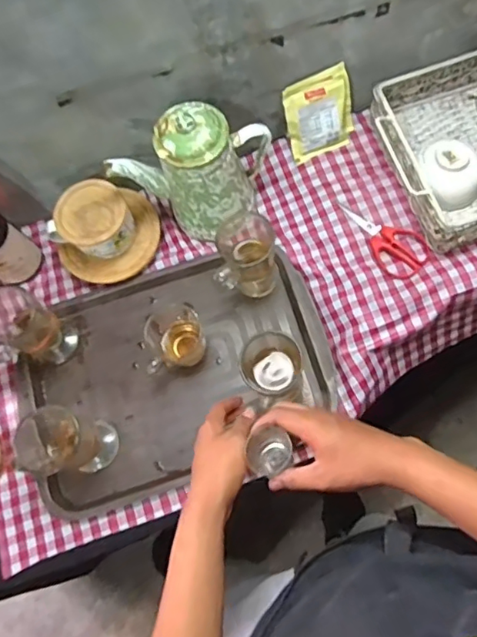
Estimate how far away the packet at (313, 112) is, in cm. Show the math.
Edges: (310, 75), (333, 150)
Physical size ≈ 11.7 cm
Apparent size = sqrt((333 - 310)^2 + (150 - 75)^2) = 78 px
Focal length ≈ 540 px
Distance from the camera = focal length * physical size / apparent size = 540 * 11.7 / 78 = 81.0 cm
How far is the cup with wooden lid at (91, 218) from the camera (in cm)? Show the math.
Edges: (48, 224), (135, 224)
Physical size ≈ 12.5 cm
Apparent size = 135 - 48 = 87 px
Distance from the camera = focal length * physical size / apparent size = 540 * 12.5 / 87 = 77.6 cm
